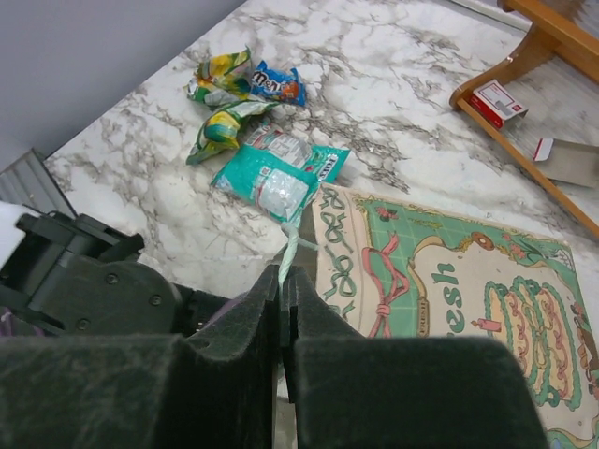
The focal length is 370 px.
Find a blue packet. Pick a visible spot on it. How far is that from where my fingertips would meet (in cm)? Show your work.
Where the fingertips would meet: pixel (284, 271), depth ≈ 14.9 cm
Blue packet: pixel (275, 84), depth ≈ 61.7 cm
Ahead = object depth - fingertip depth = 61.7 - 14.9 = 46.8 cm
Right of the fingertips ≈ -3.6 cm
Down from the fingertips ≈ -25.6 cm
Total distance = √(ahead² + right² + down²) = √(46.8² + (-3.6)² + (-25.6)²) = 53.5 cm
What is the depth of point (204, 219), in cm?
55.2
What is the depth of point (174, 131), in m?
0.644
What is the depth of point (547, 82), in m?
0.525
